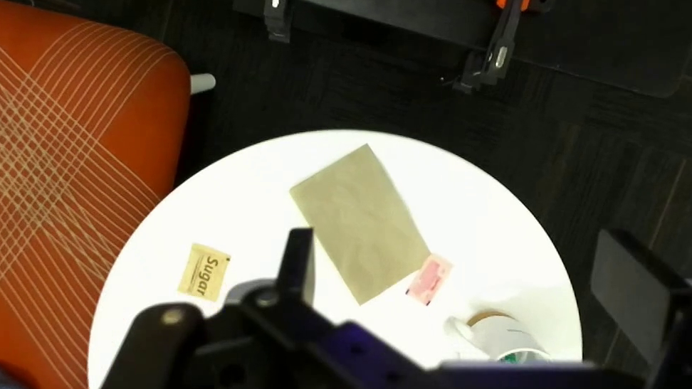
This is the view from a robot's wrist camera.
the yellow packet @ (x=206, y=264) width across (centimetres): 4.4
